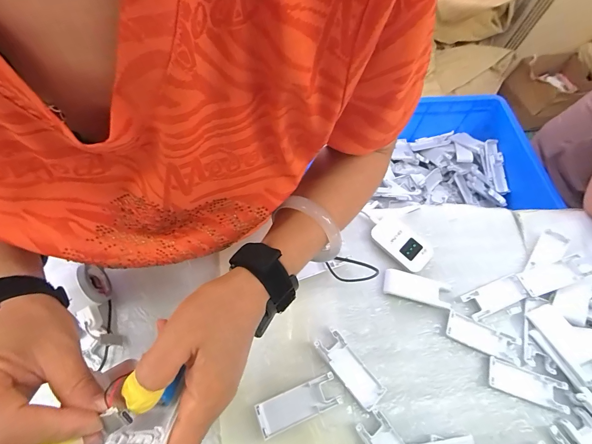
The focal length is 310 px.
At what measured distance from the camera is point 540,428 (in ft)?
1.348

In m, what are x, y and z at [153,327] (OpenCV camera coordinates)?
(-0.200, 0.148, 0.434)

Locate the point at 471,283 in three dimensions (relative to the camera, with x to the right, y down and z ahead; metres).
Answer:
(0.281, 0.098, 0.496)

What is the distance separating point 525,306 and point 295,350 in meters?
0.365

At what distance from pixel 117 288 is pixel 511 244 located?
640mm

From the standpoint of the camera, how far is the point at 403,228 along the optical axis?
515 millimetres

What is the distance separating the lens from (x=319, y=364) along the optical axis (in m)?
0.415

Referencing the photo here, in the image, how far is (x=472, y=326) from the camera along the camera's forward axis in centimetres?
46.3

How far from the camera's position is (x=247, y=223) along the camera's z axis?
248 mm

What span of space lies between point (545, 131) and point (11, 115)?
40.29 inches

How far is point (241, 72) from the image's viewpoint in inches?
6.60

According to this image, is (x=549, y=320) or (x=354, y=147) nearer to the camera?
(x=354, y=147)

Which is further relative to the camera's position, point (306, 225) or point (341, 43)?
point (306, 225)

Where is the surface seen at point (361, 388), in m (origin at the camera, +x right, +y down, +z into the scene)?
(0.087, 0.219, 0.408)

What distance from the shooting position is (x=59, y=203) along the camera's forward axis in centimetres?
21.9

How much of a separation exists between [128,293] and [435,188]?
2.488 feet

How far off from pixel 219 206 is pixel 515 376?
47.4 centimetres

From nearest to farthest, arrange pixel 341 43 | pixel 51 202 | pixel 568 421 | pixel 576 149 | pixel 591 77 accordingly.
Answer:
pixel 341 43
pixel 51 202
pixel 568 421
pixel 576 149
pixel 591 77

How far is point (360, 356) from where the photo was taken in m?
0.432

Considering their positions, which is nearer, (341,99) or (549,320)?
(341,99)

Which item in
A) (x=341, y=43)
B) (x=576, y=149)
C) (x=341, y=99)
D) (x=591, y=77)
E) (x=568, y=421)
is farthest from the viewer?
(x=591, y=77)

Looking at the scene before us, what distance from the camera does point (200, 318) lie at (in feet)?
0.640

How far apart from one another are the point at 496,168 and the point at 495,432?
2.053 feet
